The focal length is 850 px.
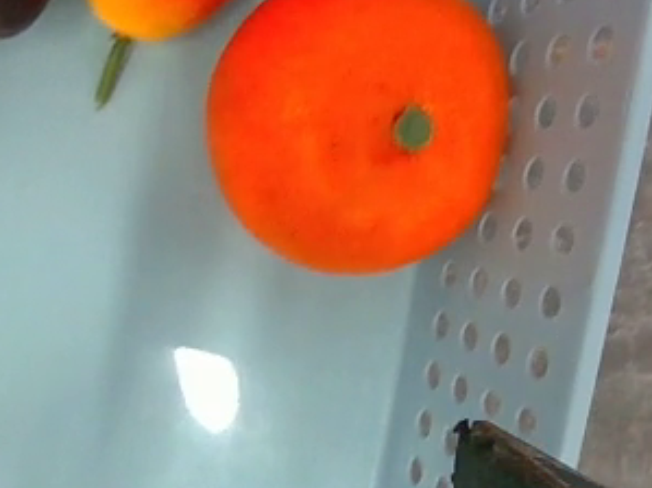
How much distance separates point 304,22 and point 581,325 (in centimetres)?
9.4

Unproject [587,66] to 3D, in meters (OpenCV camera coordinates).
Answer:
(0.060, -0.041, 0.213)

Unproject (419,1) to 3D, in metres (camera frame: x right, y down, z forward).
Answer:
(0.021, -0.055, 0.206)

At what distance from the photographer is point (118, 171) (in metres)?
0.240

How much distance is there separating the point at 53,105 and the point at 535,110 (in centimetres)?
12.8

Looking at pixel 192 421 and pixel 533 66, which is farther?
pixel 192 421

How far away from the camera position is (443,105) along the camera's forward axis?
0.206m

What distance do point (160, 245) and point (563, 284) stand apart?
0.110m

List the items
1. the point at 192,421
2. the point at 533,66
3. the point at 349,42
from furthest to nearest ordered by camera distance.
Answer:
the point at 192,421 → the point at 533,66 → the point at 349,42

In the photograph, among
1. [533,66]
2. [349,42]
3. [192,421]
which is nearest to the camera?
[349,42]

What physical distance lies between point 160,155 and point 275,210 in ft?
0.173

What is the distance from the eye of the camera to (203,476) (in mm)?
256

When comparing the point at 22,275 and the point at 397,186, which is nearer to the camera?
the point at 397,186

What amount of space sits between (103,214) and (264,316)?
0.057 meters

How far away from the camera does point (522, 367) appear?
219 millimetres

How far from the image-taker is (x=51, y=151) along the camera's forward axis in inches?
9.19

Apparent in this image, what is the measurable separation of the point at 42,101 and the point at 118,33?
0.091 ft

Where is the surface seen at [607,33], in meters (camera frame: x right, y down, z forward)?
(0.063, -0.047, 0.209)

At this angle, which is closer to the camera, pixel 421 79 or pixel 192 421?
pixel 421 79

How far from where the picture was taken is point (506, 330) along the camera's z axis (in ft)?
0.741

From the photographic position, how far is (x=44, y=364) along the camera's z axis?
0.238 m

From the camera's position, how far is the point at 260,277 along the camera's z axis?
0.839ft

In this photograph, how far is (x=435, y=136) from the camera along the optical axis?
0.674 feet
